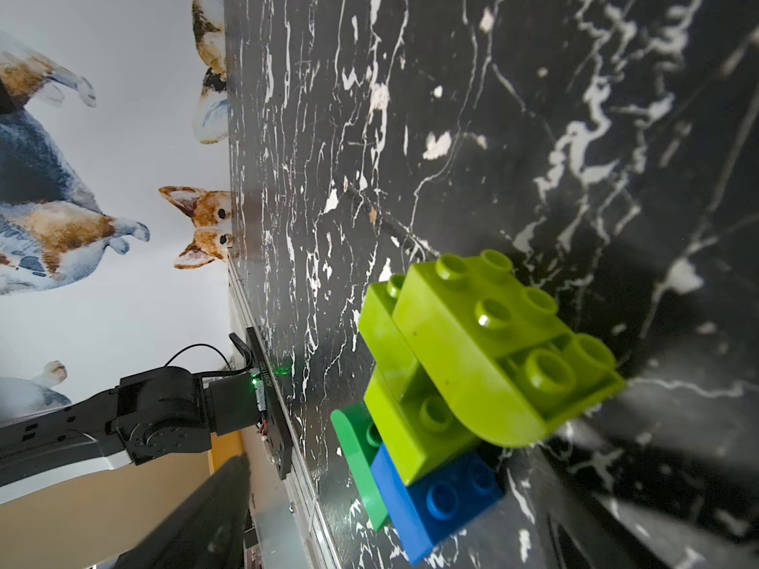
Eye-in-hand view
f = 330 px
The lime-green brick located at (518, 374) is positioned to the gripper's right.
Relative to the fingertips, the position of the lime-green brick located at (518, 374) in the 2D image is higher.
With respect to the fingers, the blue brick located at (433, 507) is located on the right.
